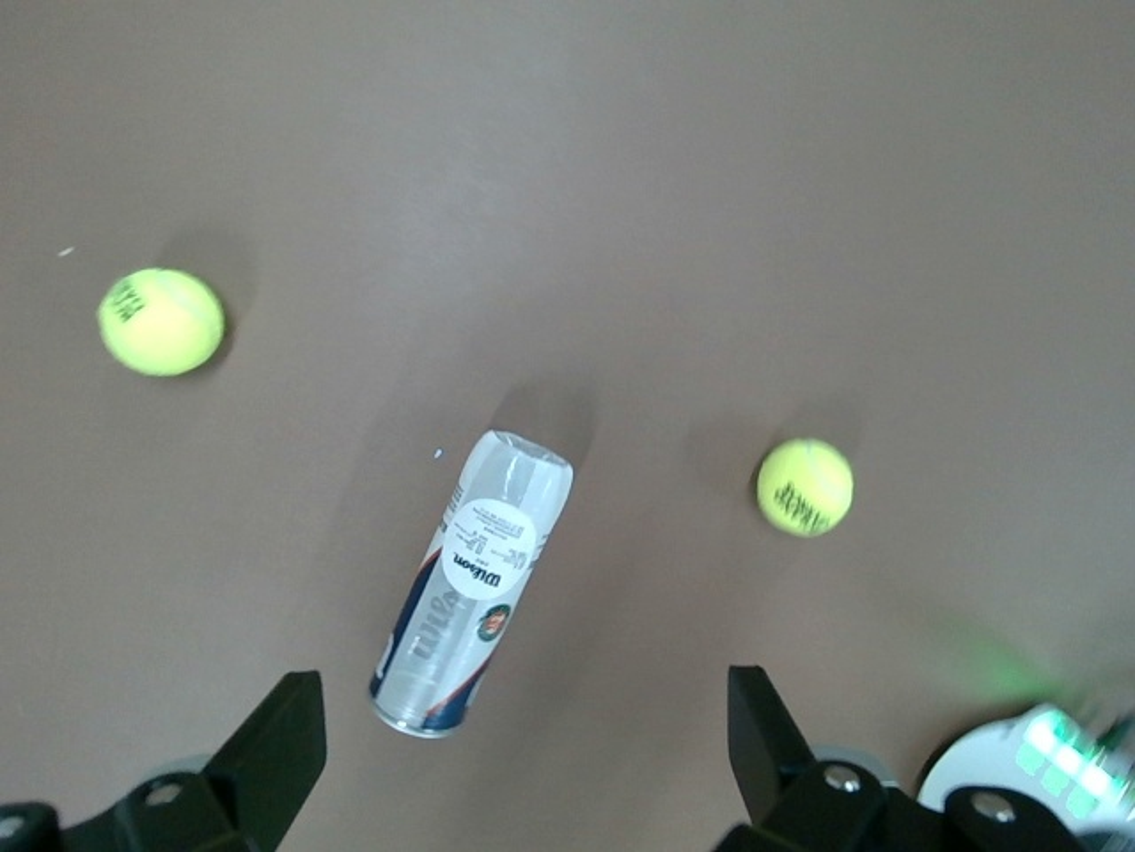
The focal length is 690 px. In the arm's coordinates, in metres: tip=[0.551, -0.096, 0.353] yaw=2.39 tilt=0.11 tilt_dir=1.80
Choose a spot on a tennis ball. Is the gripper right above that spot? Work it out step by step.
Tennis ball: pixel (160, 318)
Where the gripper would land: (510, 433)
Gap right in the picture ≈ -0.213 m
Gap up in the picture ≈ 0.084 m
Picture right, in the arm's axes = (cos(yaw), sin(yaw)) = (cos(2.39), sin(2.39)) = (-0.731, 0.683)
Picture up, in the arm's axes = (-sin(yaw), cos(yaw)) = (-0.683, -0.731)
Move = gap right × picture right + gap up × picture up = -0.213 × (-0.731, 0.683) + 0.084 × (-0.683, -0.731) = (0.098, -0.207) m
Target = tip + move = (0.551, -0.096) + (0.098, -0.207) = (0.649, -0.303) m
Length of the move = √(0.098² + (-0.207)²) = 0.229 m
Lined up (within 0.02 m)? 0.229 ≥ 0.02, so no
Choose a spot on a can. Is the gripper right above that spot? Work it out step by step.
Can: pixel (515, 483)
Where the gripper would land: (510, 433)
Gap right in the picture ≈ 0.002 m
Gap up in the picture ≈ -0.028 m
Picture right, in the arm's axes = (cos(yaw), sin(yaw)) = (cos(2.39), sin(2.39)) = (-0.731, 0.683)
Picture up, in the arm's axes = (-sin(yaw), cos(yaw)) = (-0.683, -0.731)
Move = gap right × picture right + gap up × picture up = 0.002 × (-0.731, 0.683) + (-0.028) × (-0.683, -0.731) = (0.018, 0.022) m
Target = tip + move = (0.551, -0.096) + (0.018, 0.022) = (0.569, -0.074) m
Length of the move = √(0.018² + 0.022²) = 0.028 m
Lined up (within 0.02 m)? 0.028 ≥ 0.02, so no
